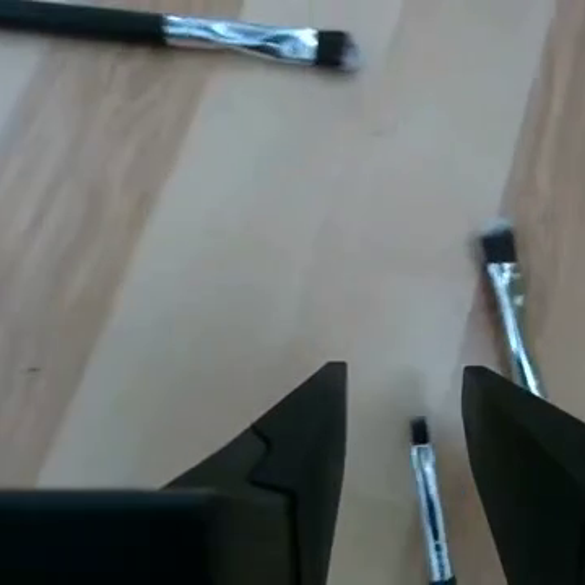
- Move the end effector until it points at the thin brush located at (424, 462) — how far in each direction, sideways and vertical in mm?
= 6 right; 28 down
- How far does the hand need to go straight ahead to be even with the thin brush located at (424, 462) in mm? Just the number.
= 11
